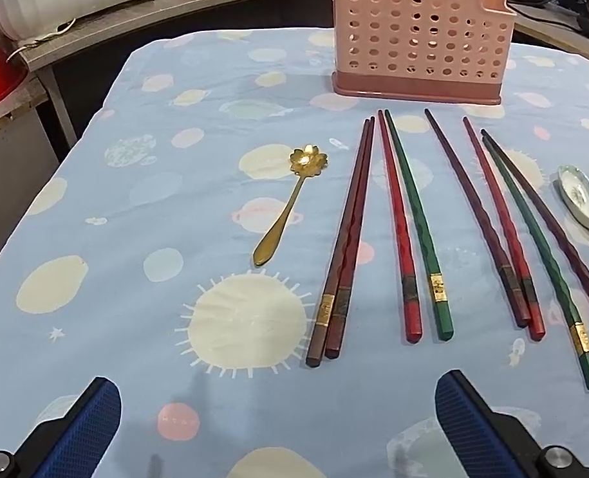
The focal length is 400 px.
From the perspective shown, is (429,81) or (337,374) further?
(429,81)

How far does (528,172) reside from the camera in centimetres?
28.7

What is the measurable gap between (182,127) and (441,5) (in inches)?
10.64

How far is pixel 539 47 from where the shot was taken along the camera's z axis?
504mm

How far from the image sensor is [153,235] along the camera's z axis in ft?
0.830

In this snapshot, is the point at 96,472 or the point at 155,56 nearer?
the point at 96,472

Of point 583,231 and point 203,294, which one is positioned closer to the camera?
point 203,294

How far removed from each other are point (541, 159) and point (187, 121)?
1.086 ft

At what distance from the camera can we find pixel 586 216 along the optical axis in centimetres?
23.9

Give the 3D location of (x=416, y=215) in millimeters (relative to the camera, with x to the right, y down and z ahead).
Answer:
(80, -16, 254)

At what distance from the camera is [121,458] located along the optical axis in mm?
147

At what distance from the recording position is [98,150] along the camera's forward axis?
34.2 cm

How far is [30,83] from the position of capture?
58.7 centimetres

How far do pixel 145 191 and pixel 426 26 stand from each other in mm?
291

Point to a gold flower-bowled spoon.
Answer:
(284, 211)

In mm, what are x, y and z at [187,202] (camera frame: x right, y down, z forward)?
(-76, -27, 275)

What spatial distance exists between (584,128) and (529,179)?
0.155m

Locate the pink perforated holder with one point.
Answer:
(419, 24)

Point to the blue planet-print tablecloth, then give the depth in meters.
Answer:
(210,166), 0.305 meters

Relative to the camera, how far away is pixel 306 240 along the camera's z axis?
244 mm
